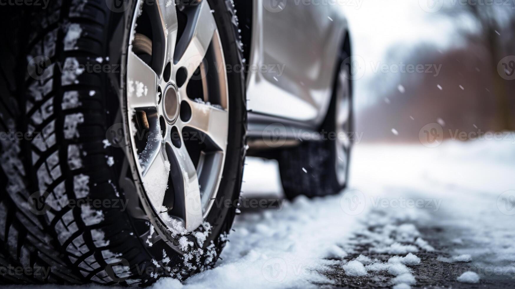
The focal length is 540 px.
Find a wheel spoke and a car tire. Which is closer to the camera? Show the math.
Wheel spoke: pixel (185, 187), depth ≈ 99.0 cm
Car tire: pixel (323, 152), depth ≈ 189.0 cm
Comparison: 99.0 < 189.0
Closer to the camera: wheel spoke
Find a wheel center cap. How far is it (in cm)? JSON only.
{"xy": [171, 103], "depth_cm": 99.6}
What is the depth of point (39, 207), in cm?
82.4
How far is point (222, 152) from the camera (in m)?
1.07
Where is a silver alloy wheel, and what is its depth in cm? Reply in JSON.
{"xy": [342, 125], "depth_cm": 210.0}
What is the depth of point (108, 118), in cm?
83.1
